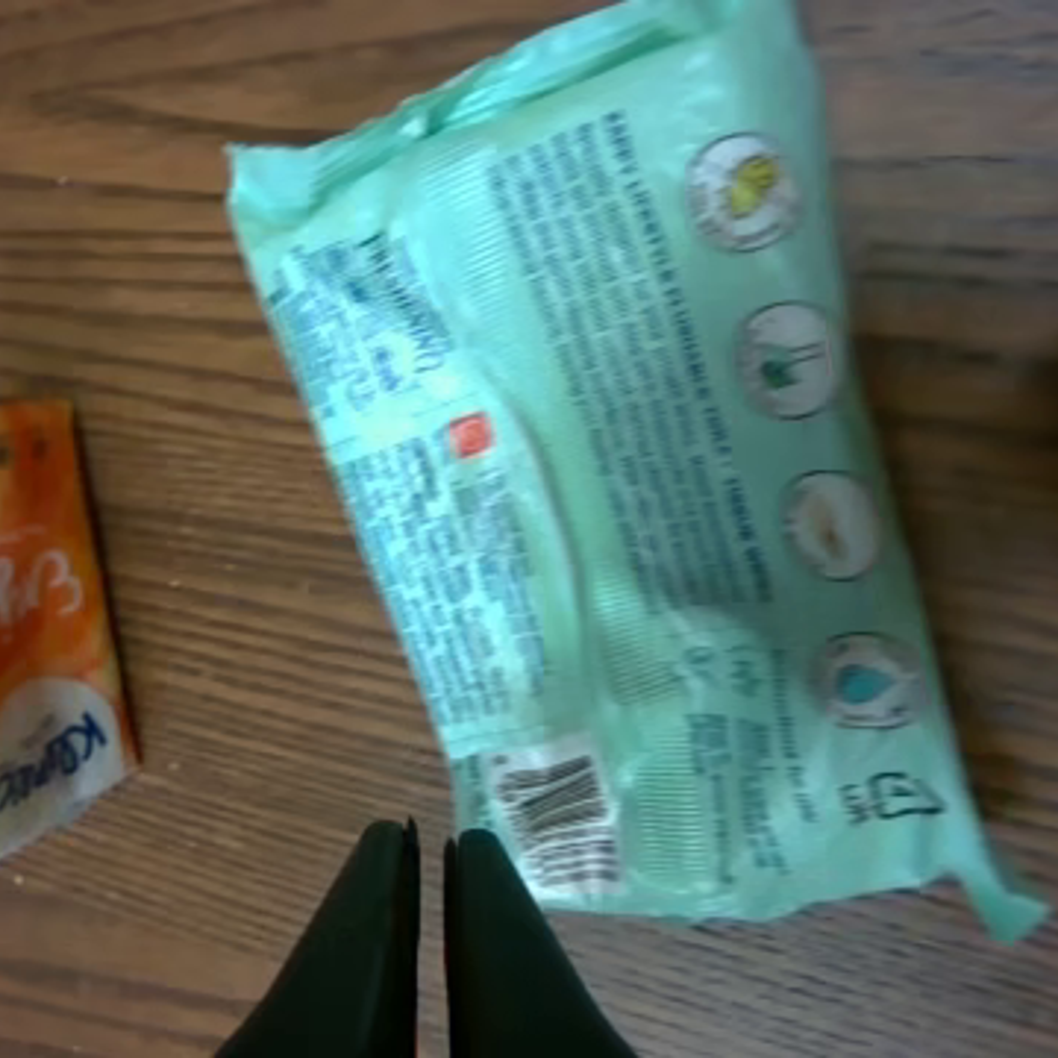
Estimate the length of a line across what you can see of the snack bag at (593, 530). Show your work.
Actual size ≈ 6.8 cm
Endpoints: (381, 588), (875, 454)
Apparent size = √((875 - 381)² + (588 - 454)²) = 512 px
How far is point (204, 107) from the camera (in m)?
0.16
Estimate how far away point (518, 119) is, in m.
0.11
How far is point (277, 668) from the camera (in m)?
0.17
